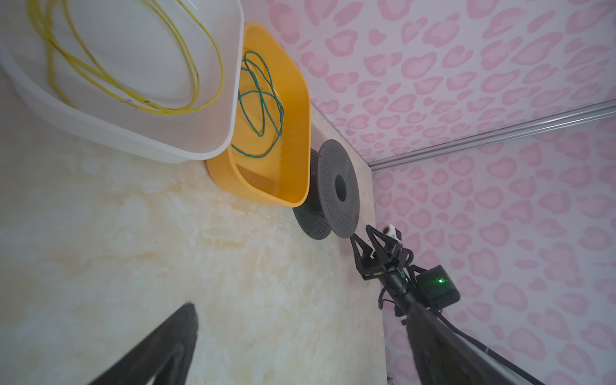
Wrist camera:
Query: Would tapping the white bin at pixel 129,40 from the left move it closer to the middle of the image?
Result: yes
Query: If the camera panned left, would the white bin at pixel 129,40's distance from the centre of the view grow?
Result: no
